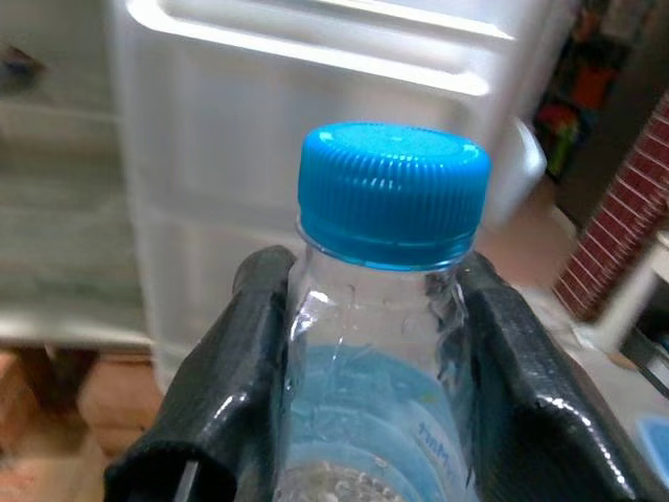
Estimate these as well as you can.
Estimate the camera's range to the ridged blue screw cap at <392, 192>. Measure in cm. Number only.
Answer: 6.1
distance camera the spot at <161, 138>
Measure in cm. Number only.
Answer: 45.9
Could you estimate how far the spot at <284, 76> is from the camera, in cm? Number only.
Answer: 39.9
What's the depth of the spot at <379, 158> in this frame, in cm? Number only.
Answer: 6.1
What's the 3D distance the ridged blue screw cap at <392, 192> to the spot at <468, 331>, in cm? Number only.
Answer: 3.2
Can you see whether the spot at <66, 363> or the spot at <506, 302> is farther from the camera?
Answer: spot at <66, 363>
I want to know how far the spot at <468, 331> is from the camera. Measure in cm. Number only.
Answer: 7.6
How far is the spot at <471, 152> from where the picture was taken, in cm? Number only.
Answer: 6.9
